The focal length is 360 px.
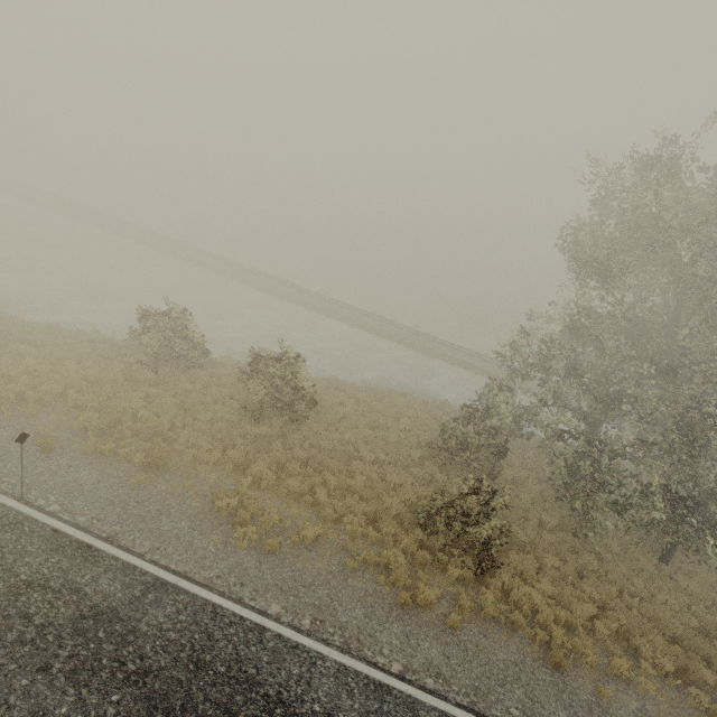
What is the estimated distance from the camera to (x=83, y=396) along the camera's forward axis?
1305cm

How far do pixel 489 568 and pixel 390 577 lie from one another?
10.5 ft

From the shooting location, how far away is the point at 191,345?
15477mm

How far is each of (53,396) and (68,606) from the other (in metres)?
8.45

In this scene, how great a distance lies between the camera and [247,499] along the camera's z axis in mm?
10914

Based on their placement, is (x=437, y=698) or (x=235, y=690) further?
(x=437, y=698)

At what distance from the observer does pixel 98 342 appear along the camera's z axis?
16453 millimetres

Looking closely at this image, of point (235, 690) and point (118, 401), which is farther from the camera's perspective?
point (118, 401)

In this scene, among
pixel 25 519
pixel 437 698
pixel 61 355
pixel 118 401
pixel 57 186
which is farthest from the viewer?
pixel 57 186

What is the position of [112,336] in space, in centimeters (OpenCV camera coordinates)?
(-1241, -110, 1809)

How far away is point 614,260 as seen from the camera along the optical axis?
12469 millimetres

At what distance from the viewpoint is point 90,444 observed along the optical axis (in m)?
10.5

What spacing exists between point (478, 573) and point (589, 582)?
15.3 ft

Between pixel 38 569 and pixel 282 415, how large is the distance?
9500 millimetres

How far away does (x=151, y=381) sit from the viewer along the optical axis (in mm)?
14859

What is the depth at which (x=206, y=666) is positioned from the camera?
21.9ft

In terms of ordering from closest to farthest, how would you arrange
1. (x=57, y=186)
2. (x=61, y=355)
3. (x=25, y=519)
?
(x=25, y=519)
(x=61, y=355)
(x=57, y=186)

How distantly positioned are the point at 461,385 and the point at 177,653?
25001 millimetres

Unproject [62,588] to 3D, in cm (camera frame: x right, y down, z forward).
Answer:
(-586, 455, 709)

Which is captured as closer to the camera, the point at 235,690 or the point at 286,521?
the point at 235,690
